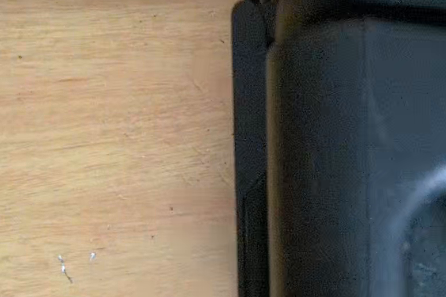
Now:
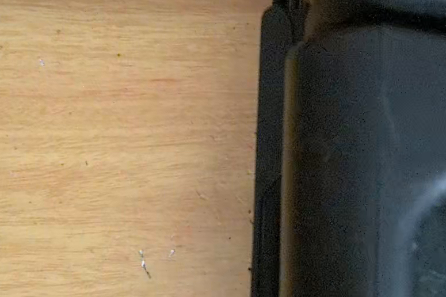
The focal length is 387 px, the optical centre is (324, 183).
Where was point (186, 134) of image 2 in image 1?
[98, 134]
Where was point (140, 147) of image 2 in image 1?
[51, 150]
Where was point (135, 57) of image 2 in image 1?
[38, 58]
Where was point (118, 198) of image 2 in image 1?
[31, 204]
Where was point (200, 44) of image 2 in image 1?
[106, 40]
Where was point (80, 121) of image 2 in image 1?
out of view
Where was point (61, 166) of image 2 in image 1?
out of view
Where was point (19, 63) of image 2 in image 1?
out of view
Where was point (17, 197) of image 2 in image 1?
out of view
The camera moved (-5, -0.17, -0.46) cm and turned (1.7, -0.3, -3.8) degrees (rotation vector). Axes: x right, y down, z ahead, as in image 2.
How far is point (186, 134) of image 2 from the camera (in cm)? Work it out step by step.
In image 1: (98, 134)
Lens distortion: small
With the camera's turn undone = (98, 134) rotated by (-1.7, 0.3, 3.8) degrees = (105, 131)
Disparity in x = 105 - 186 = -81 px
Pixels from centre = 105 - 324 = -219 px
Depth = (focal length * move right - pixels from centre * move ahead) / disparity = (387 * (-5) - (-219) * (-0.46)) / (-81) = (-1935 - 100.74) / (-81) = -2035.74 / (-81) = 25.1 cm
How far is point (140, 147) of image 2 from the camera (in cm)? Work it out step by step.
In image 1: (51, 150)
Lens distortion: small
With the camera's turn undone = (51, 150) rotated by (-1.7, 0.3, 3.8) degrees = (57, 144)
Disparity in x = 57 - 140 = -83 px
Pixels from centre = 57 - 324 = -267 px
Depth = (focal length * move right - pixels from centre * move ahead) / disparity = (387 * (-5) - (-267) * (-0.46)) / (-83) = (-1935 - 122.82) / (-83) = -2057.82 / (-83) = 24.8 cm
